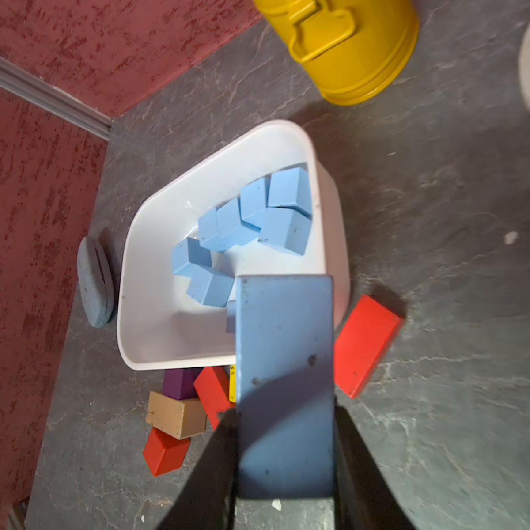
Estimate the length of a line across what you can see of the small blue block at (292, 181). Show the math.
Physical size ≈ 3.2 cm
Opposite edges: (289, 207), (295, 167)
Size in pixels = √((295 − 289)² + (207 − 167)²) = 40 px
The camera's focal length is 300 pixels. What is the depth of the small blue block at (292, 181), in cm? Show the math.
Depth = focal length × physical size ÷ size in pixels = 300 × 3.2 ÷ 40 = 24.0 cm
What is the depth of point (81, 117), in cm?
63.5
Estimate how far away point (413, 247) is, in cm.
20.6
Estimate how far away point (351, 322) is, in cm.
20.7
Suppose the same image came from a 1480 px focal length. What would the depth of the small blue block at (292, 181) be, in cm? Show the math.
Depth = focal length × physical size ÷ size in pixels = 1480 × 3.2 ÷ 40 = 118.4 cm
